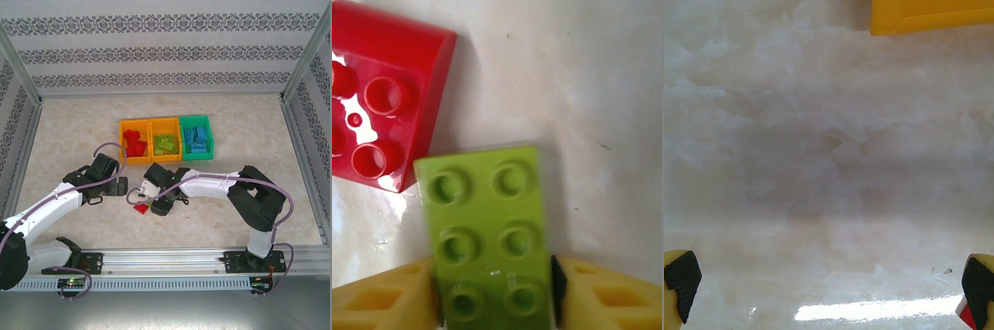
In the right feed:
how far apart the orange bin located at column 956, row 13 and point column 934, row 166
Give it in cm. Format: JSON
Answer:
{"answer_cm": 8.7}
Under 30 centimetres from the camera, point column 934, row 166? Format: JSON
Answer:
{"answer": true}
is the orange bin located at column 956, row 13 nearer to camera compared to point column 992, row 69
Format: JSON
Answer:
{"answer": true}
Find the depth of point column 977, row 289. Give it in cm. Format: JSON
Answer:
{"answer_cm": 8.6}
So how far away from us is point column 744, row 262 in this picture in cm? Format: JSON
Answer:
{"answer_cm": 16.9}
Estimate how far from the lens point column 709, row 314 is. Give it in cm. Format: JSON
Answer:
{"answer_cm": 16.6}
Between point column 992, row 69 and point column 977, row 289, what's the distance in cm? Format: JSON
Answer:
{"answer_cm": 15.1}
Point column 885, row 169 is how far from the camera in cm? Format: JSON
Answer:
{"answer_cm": 17.3}
